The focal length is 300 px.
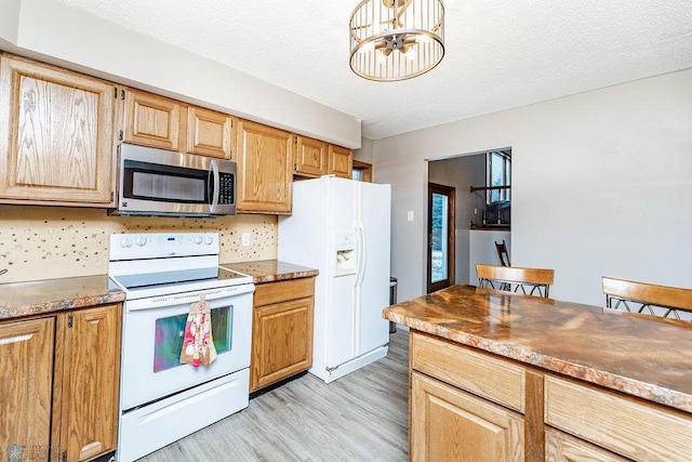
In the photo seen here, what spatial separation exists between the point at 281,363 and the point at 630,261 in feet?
9.47

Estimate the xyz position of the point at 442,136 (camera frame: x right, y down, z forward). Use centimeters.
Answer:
(112, -109, 351)

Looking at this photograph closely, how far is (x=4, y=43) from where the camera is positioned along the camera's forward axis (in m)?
1.50

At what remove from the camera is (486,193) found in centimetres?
607

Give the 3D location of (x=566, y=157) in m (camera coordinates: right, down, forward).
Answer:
(1.96, -0.66, 2.71)

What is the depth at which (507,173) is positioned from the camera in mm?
6520

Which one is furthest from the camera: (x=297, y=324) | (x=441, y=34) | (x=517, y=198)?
(x=517, y=198)

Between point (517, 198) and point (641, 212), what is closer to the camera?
point (641, 212)

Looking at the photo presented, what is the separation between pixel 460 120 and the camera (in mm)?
3354

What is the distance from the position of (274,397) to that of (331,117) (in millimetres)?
2527

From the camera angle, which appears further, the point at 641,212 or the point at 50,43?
the point at 641,212

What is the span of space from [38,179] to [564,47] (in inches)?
128

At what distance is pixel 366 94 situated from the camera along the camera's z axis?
272cm

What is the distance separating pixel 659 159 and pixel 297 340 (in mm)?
3139

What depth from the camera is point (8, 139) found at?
157 cm

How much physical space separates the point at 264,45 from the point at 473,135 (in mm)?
2291

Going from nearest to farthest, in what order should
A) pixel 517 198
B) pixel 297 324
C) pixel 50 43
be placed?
pixel 50 43, pixel 297 324, pixel 517 198

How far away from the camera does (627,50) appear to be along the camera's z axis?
78.8 inches

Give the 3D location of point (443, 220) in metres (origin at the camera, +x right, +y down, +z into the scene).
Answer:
(1.70, -0.19, 5.29)

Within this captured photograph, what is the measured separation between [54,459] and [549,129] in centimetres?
406

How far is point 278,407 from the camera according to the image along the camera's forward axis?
7.18 ft

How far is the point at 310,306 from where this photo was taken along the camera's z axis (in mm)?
2604

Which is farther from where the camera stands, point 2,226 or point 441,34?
point 2,226
